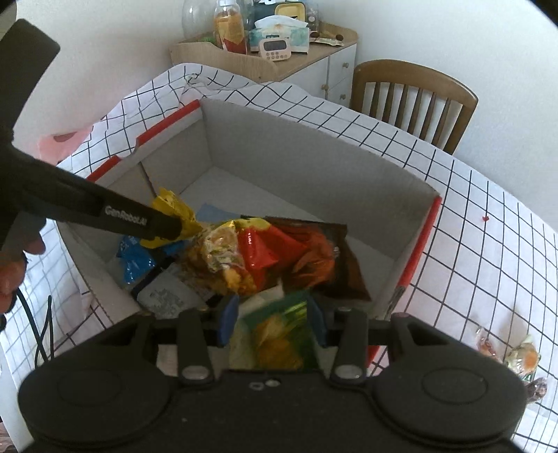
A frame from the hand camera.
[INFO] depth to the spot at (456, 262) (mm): 253
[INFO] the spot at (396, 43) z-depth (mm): 681
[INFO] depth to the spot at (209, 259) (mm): 183
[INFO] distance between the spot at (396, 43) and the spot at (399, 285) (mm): 999
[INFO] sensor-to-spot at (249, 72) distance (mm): 481
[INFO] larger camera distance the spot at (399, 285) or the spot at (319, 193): spot at (319, 193)
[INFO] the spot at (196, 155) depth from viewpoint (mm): 310
